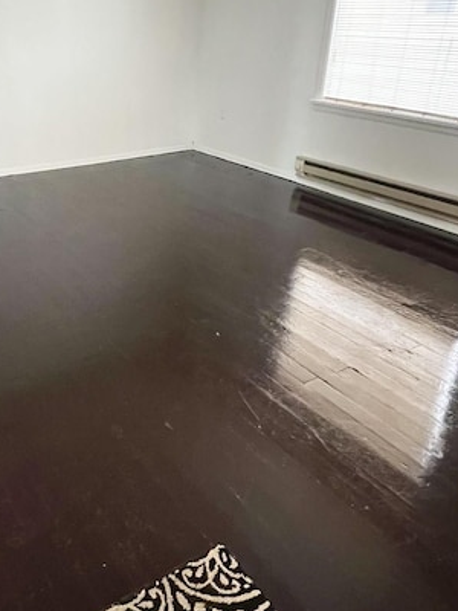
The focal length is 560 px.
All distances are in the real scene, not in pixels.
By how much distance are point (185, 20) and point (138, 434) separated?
5.04 meters

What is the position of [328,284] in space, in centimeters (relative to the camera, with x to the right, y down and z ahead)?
(57, -14, 349)

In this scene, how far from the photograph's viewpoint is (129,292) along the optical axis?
313 cm

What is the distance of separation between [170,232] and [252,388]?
1832mm

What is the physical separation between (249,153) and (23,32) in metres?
2.50

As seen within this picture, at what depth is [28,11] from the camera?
4.56 meters

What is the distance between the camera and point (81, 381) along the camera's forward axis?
237 cm

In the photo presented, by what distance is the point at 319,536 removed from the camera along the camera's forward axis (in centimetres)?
185

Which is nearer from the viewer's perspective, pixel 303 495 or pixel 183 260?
pixel 303 495

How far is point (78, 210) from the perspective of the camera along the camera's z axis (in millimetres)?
4297

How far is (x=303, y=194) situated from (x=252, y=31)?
69.4 inches

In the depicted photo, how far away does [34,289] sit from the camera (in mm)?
3052

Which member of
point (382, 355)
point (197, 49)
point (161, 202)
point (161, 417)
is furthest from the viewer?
point (197, 49)

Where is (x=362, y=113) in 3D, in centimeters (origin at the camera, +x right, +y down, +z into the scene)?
(106, -159, 471)

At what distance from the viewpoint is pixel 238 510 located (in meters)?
1.89

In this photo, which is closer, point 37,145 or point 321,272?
point 321,272

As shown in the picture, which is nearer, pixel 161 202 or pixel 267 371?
pixel 267 371

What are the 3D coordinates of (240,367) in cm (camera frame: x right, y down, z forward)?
(3, 26, 261)

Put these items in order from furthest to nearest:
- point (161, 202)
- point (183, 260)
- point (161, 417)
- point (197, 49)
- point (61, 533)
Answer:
point (197, 49) → point (161, 202) → point (183, 260) → point (161, 417) → point (61, 533)

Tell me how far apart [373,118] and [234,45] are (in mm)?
1819

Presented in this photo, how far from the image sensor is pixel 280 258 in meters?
3.77

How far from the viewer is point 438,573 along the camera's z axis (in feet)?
5.96

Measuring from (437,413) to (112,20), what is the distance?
4626 mm
